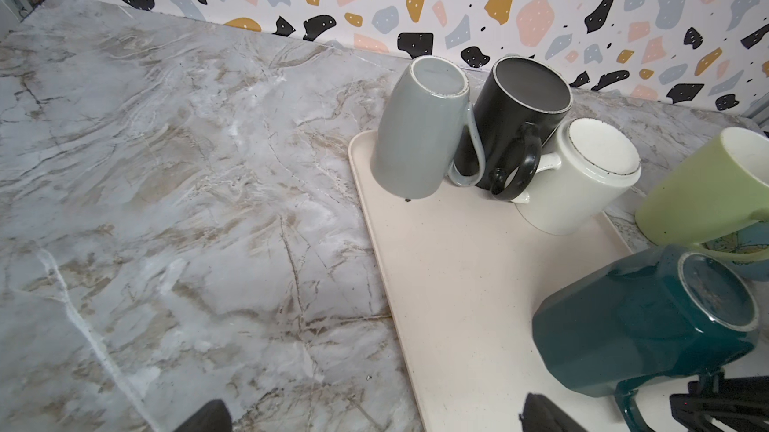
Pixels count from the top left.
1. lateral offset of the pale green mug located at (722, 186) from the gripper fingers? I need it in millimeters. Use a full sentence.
The sideways correction needed to align the end effector with the pale green mug located at (722, 186) is 311 mm right.
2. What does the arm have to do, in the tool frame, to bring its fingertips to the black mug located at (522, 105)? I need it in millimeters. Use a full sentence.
The fingertips will meet the black mug located at (522, 105) after a gripper-frame move of 121 mm right, 74 mm up and 209 mm forward.
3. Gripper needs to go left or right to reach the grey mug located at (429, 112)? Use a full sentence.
To reach the grey mug located at (429, 112), the hand has to go right.
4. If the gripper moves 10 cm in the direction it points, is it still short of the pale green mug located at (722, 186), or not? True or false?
True.
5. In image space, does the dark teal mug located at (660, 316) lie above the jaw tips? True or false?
True.
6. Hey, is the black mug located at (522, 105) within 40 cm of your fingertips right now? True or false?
True.
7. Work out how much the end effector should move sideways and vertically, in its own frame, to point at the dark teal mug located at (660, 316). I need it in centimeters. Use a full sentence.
The sideways and vertical offset from the gripper's axis to the dark teal mug located at (660, 316) is 16.0 cm right and 2.1 cm down.
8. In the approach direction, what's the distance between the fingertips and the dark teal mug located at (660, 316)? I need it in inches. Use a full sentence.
The dark teal mug located at (660, 316) lies ahead of the gripper tips, along the gripper axis, by 2.8 in.
